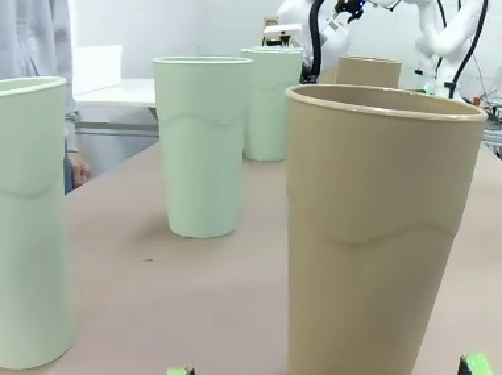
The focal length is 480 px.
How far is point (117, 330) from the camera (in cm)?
29.6
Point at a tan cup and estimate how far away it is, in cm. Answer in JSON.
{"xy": [359, 71], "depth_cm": 60.2}
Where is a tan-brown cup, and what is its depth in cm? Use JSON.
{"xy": [381, 159], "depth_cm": 16.7}
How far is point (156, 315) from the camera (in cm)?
31.6
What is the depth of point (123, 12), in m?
2.193
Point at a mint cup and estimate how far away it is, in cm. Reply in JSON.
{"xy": [200, 91], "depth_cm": 37.3}
